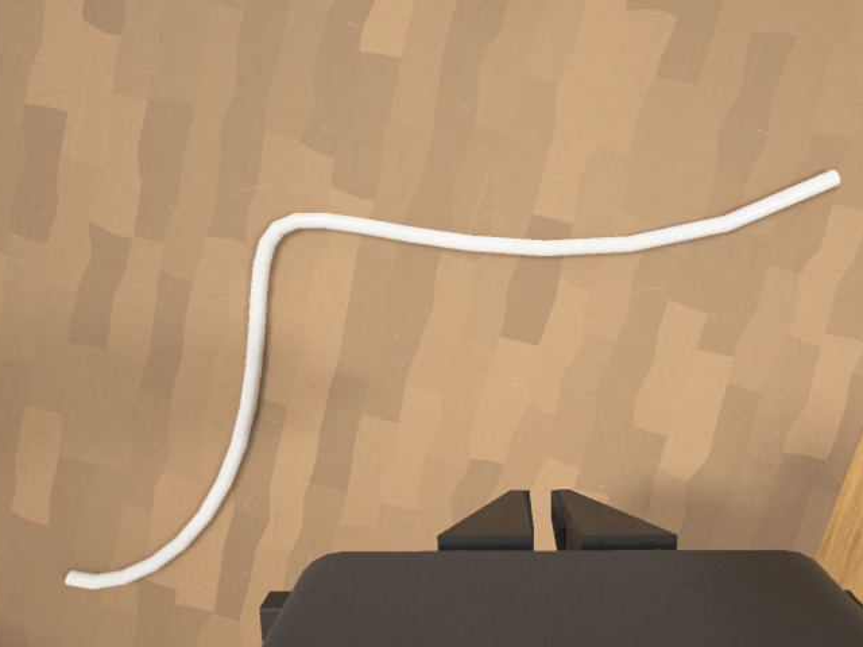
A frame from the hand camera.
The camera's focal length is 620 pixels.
Q: fingertips to the surface at (x=286, y=309) under 5 in? Yes or no?
A: no
